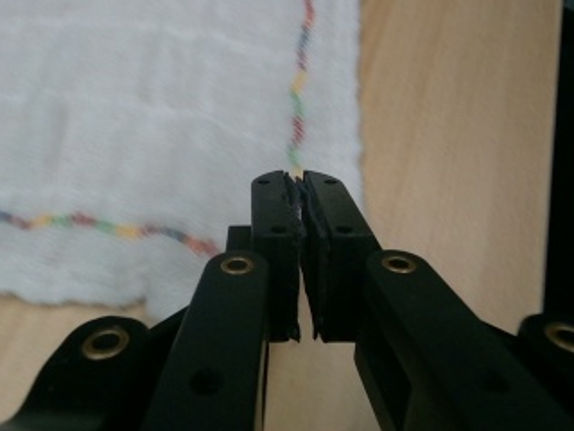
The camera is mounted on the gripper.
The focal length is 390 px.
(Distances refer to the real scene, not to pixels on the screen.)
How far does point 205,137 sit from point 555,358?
144 mm.
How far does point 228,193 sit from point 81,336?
102 mm.
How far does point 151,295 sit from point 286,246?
79 mm.
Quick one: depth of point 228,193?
158 mm.
